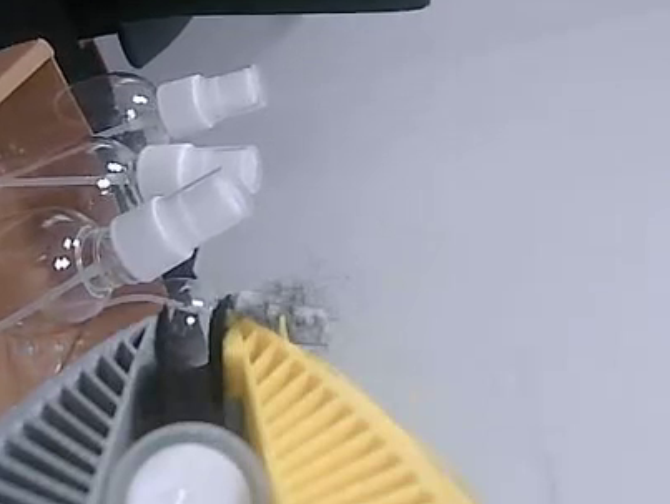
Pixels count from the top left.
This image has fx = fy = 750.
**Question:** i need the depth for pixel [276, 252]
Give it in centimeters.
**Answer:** 127.9 cm

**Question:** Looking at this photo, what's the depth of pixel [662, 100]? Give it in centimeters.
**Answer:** 102.5 cm

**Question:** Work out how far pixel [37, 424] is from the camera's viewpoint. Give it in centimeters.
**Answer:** 9.6 cm

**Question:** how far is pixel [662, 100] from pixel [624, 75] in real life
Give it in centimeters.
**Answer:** 6.5 cm

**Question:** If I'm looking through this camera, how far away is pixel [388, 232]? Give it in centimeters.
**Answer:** 119.8 cm

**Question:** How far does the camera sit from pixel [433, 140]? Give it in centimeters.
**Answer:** 121.0 cm

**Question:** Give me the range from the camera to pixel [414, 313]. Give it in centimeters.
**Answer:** 111.7 cm

